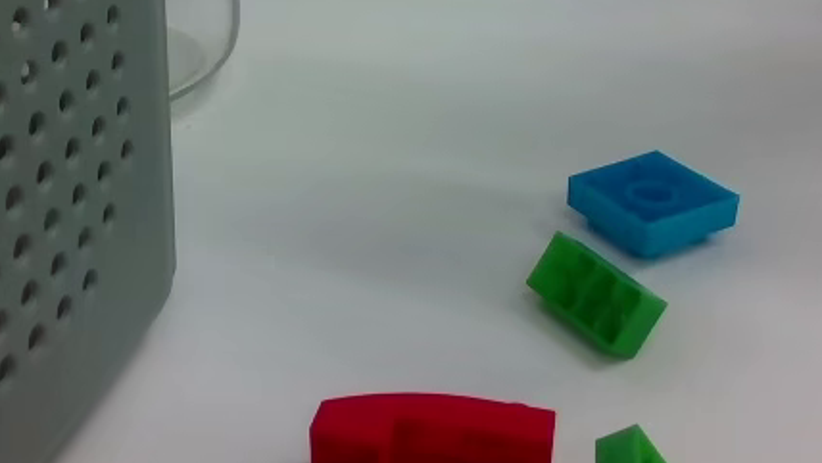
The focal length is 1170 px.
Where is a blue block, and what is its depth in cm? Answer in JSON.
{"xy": [646, 202], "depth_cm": 31.7}
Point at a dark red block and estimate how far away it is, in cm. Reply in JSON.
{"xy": [467, 440], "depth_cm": 23.8}
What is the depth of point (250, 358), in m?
0.281
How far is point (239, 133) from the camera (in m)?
0.390
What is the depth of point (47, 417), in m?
0.234
